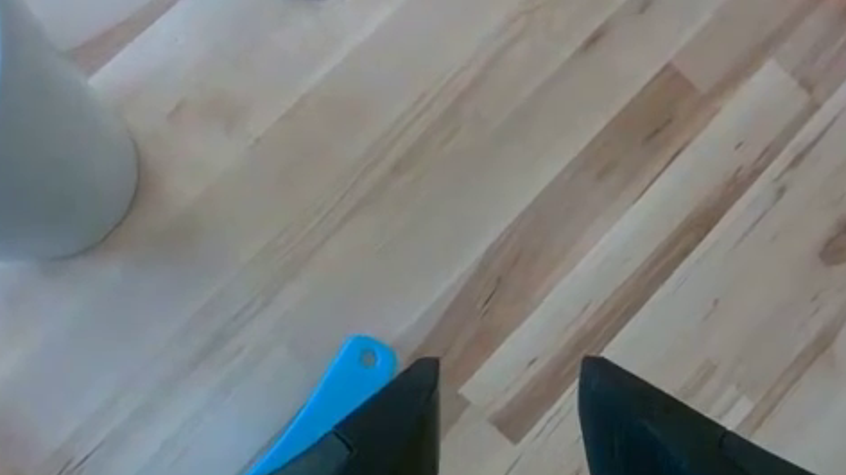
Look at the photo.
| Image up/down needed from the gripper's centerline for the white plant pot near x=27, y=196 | Up. |
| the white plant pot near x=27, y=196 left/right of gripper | Left. |
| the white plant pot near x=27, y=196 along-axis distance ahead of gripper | 122 mm. |
